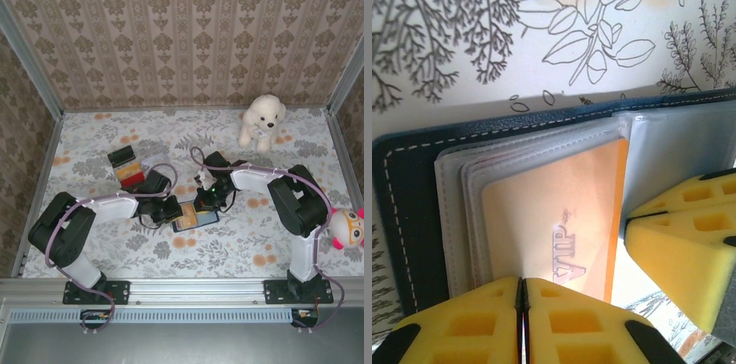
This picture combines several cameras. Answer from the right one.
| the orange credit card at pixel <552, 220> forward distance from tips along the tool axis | 1.0 cm |
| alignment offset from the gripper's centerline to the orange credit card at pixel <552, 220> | 0.9 cm right and 2.0 cm up |
